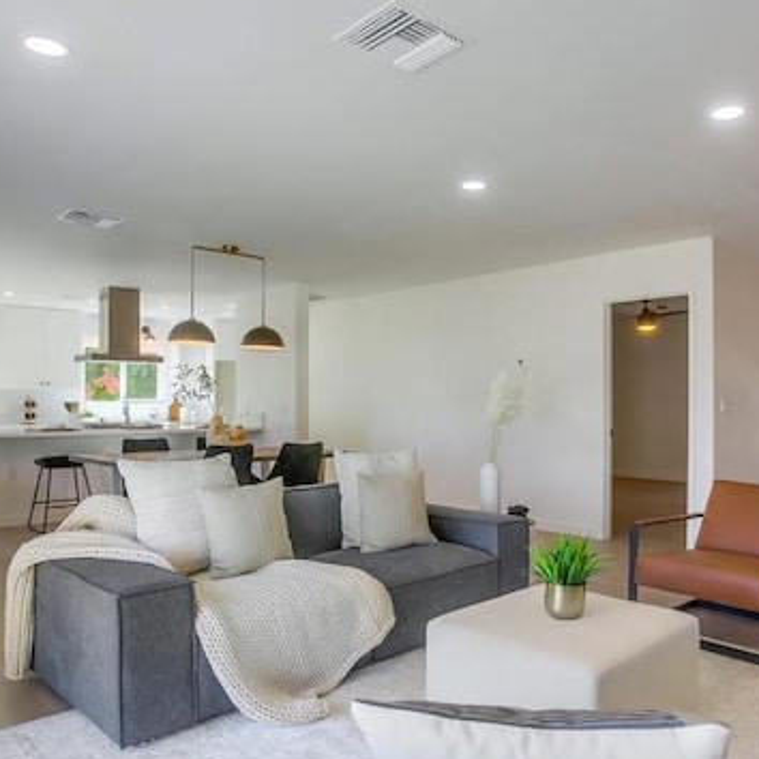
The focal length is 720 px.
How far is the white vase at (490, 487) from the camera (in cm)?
560.5
